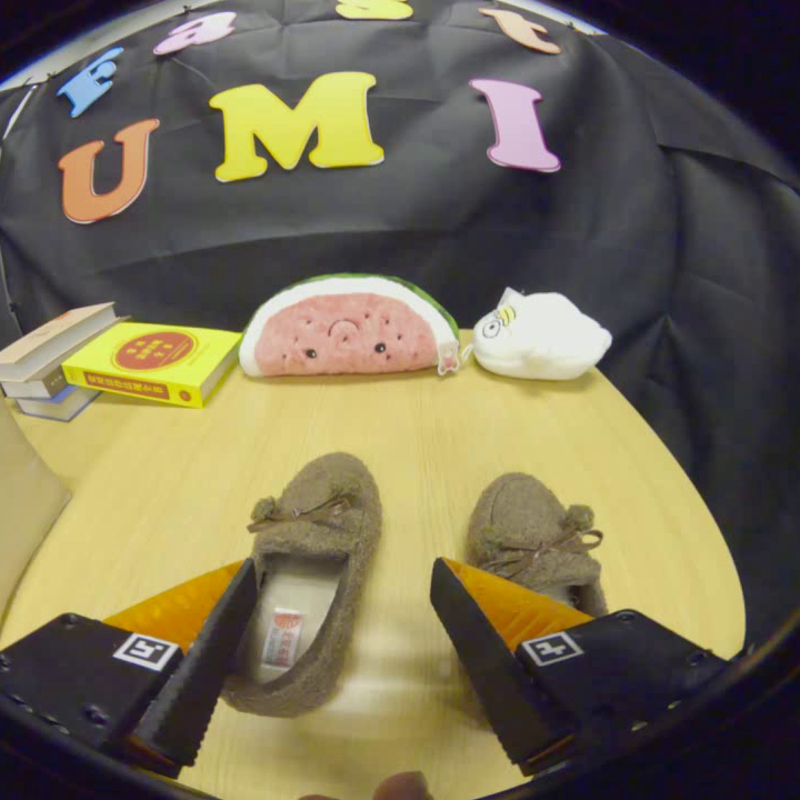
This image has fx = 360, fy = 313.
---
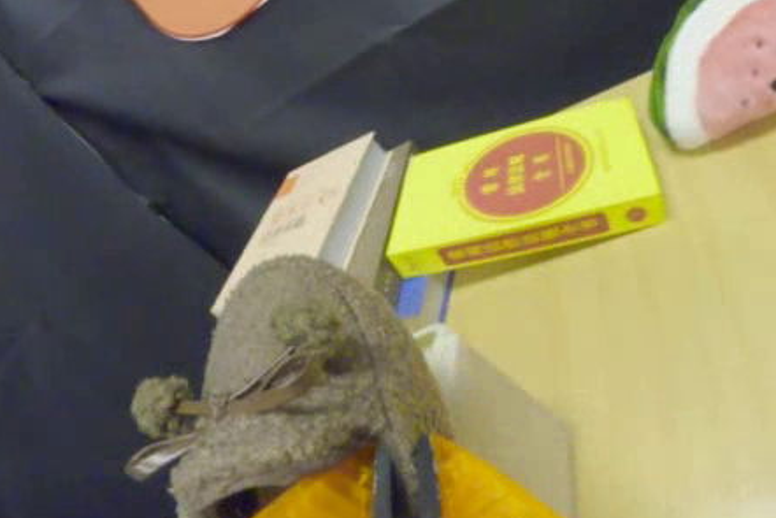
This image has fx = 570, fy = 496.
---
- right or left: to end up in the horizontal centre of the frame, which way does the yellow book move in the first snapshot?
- Right
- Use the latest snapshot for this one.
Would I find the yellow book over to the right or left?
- Right
